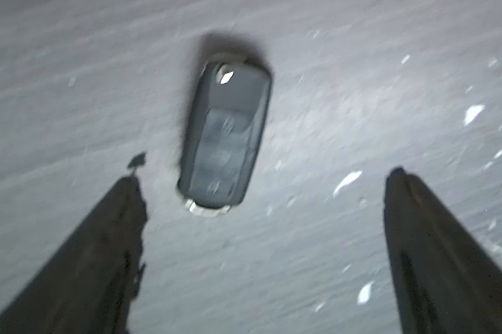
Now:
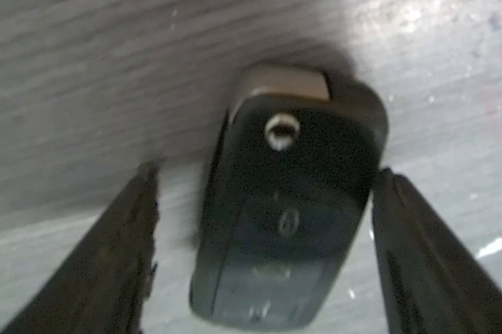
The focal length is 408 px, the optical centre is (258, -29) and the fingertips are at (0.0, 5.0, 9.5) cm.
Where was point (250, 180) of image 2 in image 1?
[210, 101]
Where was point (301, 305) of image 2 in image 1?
[235, 183]
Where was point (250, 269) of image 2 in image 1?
[209, 154]
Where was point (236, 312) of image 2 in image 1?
[199, 189]
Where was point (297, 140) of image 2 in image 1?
[232, 79]
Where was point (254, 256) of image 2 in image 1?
[211, 145]
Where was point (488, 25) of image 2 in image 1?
[322, 39]
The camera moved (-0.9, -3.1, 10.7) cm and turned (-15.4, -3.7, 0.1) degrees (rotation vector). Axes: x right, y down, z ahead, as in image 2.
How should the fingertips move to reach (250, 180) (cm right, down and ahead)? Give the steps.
Match in image 1: (210, 101)
Lens distortion: small
Without the rotation = (210, 101) rotated by (15.4, 3.7, -0.1) degrees = (238, -13)
Shift in y = -13 - 180 = -193 px
Pixels from centre = -13 - (-29) = 16 px
Depth = (focal length * move down - pixels from centre * move ahead) / shift = (408 * (-3.1) - 16 * 10.7) / (-193) = (-1264.8 - 171.2) / (-193) = -1436 / (-193) = 7.4 cm
Right of the camera ≈ -0.1 cm
Down from the camera ≈ 3.6 cm
Offset = (right, down, depth) - fingertips = (-0.1, 3.6, 7.4) - (0.0, 5.0, 9.5) = (-0.1, -1.4, -2.1) cm
If I closed now, would that point be between the fingertips? no
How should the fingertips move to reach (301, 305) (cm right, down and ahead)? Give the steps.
Match in image 1: (235, 183)
Lens distortion: small
Without the rotation = (235, 183) rotated by (15.4, 3.7, -0.1) degrees = (263, 58)
Shift in y = 58 - 305 = -247 px
Pixels from centre = 58 - (-29) = 87 px
Depth = (focal length * move down - pixels from centre * move ahead) / shift = (408 * (-3.1) - 87 * 10.7) / (-247) = (-1264.8 - 930.9) / (-247) = -2195.7 / (-247) = 8.9 cm
Right of the camera ≈ 0.9 cm
Down from the camera ≈ 6.8 cm
Offset = (right, down, depth) - fingertips = (0.9, 6.8, 8.9) - (0.0, 5.0, 9.5) = (0.9, 1.8, -0.6) cm
If I closed now, would that point be between the fingertips? maybe
